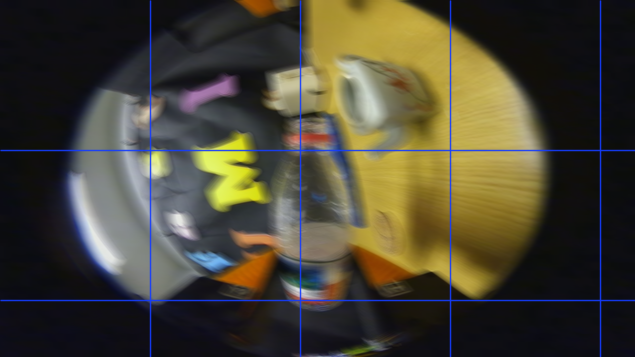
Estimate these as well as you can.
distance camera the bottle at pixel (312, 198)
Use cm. About 9 cm.
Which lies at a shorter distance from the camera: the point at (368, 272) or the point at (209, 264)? It looks like the point at (368, 272) is nearer.
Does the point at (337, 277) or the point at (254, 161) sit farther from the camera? Farther: the point at (254, 161)
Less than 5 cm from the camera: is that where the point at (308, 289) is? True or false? False
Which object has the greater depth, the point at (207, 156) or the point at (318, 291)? The point at (207, 156) lies farther out.
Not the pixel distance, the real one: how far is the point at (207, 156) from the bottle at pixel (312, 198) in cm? Roughly 71 cm in a straight line.
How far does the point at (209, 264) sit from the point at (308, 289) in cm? It comes to 111 cm.
